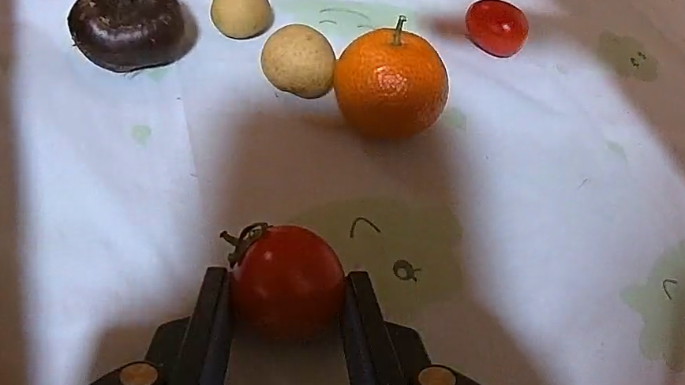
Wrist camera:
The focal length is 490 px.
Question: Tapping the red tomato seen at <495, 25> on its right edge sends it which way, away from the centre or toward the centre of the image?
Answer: toward the centre

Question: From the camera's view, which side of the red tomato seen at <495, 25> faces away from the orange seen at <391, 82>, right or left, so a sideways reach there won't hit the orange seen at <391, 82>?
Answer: right

